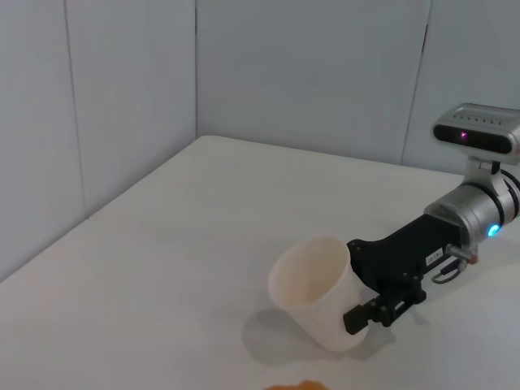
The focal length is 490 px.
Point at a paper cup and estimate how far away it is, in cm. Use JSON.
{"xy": [313, 288], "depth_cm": 44.5}
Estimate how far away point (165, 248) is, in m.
0.580
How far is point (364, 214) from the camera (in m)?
0.702
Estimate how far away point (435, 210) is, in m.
0.464
